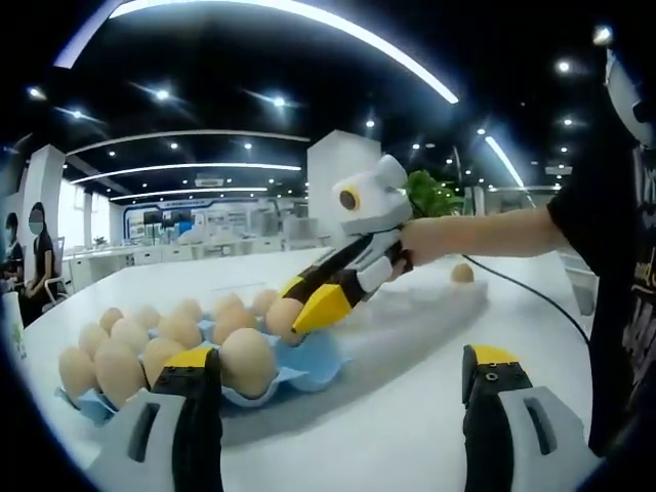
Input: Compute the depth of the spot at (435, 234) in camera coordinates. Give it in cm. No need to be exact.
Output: Roughly 24 centimeters.
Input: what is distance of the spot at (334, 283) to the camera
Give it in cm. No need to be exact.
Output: The depth is 18 centimeters.
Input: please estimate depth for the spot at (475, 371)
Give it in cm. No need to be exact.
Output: Roughly 7 centimeters from the viewpoint.
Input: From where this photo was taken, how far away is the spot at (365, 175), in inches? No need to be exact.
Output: I'd say 9 inches.
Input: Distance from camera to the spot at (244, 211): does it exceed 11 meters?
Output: No.
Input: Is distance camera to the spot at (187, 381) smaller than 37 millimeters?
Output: No.
